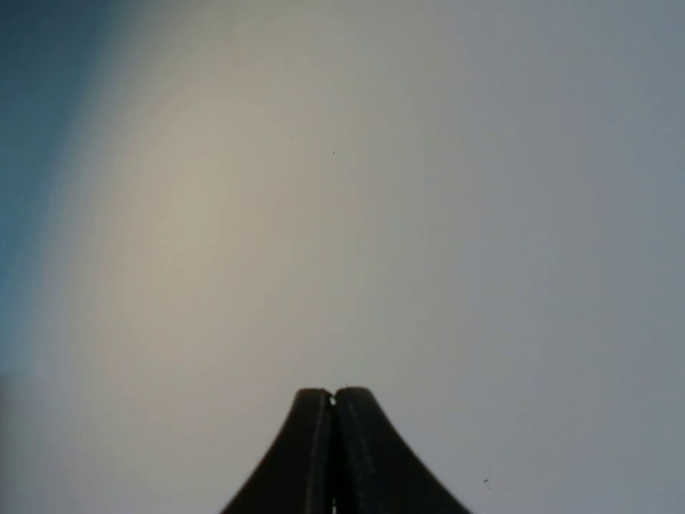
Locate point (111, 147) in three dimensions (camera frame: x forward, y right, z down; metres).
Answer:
(0.381, -0.137, -0.065)

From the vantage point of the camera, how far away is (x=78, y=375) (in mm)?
365

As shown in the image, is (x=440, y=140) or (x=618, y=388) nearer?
(x=618, y=388)

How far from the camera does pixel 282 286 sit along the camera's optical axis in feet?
0.977

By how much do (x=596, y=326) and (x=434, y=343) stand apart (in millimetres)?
59

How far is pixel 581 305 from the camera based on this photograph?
0.752ft

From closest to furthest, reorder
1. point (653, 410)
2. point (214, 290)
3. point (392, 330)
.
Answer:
point (653, 410) → point (392, 330) → point (214, 290)

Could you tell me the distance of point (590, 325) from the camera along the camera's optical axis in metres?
0.227

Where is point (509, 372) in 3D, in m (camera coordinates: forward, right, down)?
(0.237, 0.060, 0.042)

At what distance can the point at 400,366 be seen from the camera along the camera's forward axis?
25.8 cm

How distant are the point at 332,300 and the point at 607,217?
0.373 ft

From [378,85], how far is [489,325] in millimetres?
118

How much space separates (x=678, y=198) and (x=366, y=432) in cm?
17.1

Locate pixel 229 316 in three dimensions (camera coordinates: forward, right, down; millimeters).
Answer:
(312, -55, 29)

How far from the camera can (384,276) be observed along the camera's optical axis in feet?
0.888

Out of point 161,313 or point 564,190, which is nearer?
point 564,190

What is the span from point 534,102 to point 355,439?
193 mm

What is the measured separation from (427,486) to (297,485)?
0.016 metres

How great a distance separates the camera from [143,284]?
34.9cm

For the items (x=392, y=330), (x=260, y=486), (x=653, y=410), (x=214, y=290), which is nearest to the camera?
(x=260, y=486)

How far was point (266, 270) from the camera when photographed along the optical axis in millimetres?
304

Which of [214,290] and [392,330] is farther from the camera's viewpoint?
[214,290]

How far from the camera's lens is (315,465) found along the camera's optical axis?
87 mm
